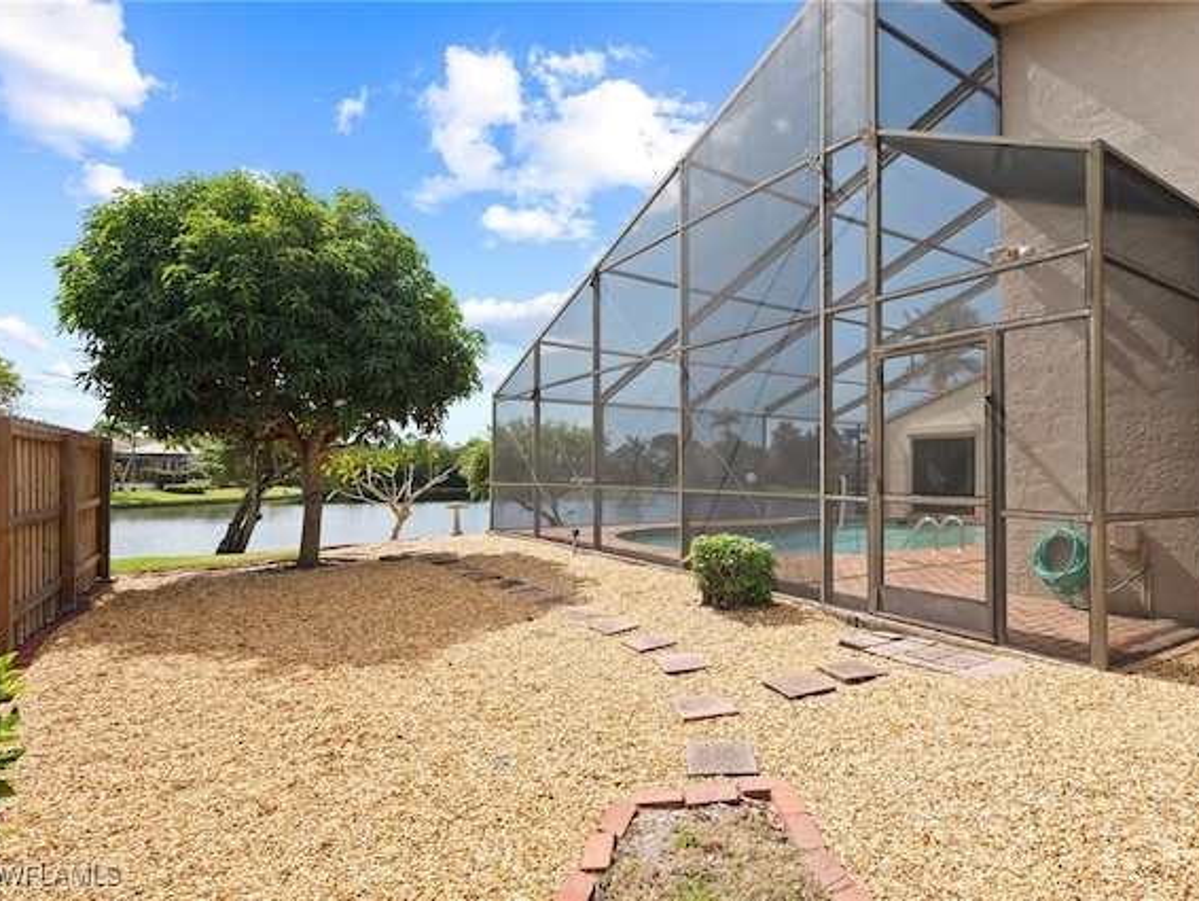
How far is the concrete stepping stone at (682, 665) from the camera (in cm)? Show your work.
Opposite edges: (657, 666), (708, 660)
Real span ≈ 35.3 cm
Span in the image = √((708 − 657)² + (666 − 660)²) = 51 px
Focal length ≈ 600 px
Distance from the camera = focal length × real span ÷ span in the image = 600 × 35.3 ÷ 51 = 415.3 cm
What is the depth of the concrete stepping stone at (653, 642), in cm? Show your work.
Opposite edges: (625, 645), (675, 639)
Real span ≈ 38.1 cm
Span in the image = √((675 − 625)² + (645 − 639)²) = 50 px
Distance from the camera = focal length × real span ÷ span in the image = 600 × 38.1 ÷ 50 = 457.2 cm
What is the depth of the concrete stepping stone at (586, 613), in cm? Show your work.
Opposite edges: (564, 614), (602, 611)
Real span ≈ 36.1 cm
Span in the image = √((602 − 564)² + (614 − 611)²) = 38 px
Distance from the camera = focal length × real span ÷ span in the image = 600 × 36.1 ÷ 38 = 570.0 cm
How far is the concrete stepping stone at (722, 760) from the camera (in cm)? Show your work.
Opposite edges: (685, 759), (757, 758)
Real span ≈ 32.8 cm
Span in the image = √((757 − 685)² + (759 − 758)²) = 72 px
Distance from the camera = focal length × real span ÷ span in the image = 600 × 32.8 ÷ 72 = 273.3 cm
